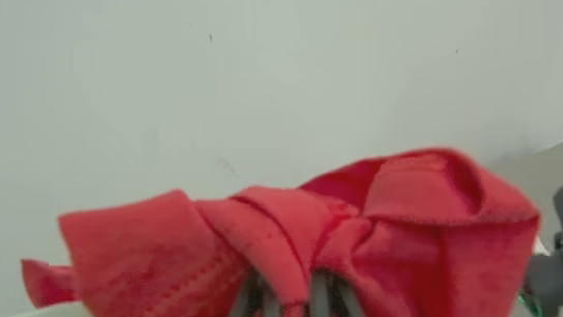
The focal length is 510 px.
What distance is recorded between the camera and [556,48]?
1319 mm

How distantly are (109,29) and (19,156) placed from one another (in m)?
0.16

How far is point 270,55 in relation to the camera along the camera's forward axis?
70.1 centimetres

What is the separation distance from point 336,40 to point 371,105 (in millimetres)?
146

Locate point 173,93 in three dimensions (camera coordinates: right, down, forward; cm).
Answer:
(-12.6, -7.5, 61.4)

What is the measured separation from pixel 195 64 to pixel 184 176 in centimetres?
13.7

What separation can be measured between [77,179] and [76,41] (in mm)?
144

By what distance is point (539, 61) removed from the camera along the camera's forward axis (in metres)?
1.28

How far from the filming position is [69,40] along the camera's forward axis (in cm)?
52.2

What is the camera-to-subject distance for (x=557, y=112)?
1462 millimetres

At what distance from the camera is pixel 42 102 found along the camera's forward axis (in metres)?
0.51

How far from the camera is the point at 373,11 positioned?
81.6 centimetres

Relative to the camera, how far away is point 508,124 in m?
1.25

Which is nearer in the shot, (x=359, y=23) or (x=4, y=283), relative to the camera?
(x=4, y=283)

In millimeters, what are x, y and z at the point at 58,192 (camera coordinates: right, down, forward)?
(-240, 37, 544)

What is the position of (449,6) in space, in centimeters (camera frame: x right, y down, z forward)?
(29.8, -26.6, 94.4)

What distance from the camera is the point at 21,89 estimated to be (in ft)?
1.64

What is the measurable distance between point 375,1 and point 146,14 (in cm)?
38.5

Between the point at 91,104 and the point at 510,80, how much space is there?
3.220 feet
